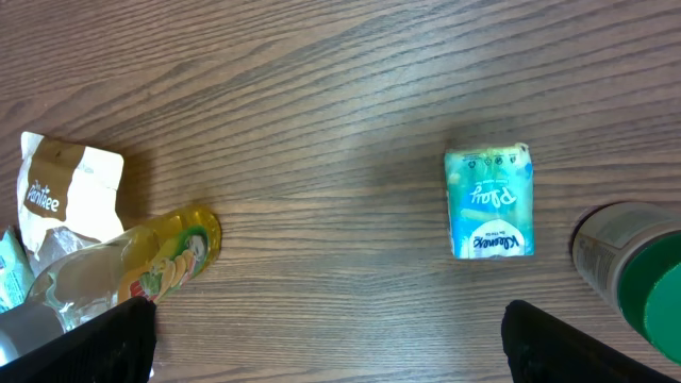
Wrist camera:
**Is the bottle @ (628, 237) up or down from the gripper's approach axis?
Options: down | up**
down

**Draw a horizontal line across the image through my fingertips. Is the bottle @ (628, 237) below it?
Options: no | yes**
no

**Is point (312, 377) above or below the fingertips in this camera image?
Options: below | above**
below

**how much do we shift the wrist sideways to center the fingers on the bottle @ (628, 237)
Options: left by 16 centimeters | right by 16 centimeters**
right by 16 centimeters

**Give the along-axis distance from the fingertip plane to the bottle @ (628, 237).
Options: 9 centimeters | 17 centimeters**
9 centimeters

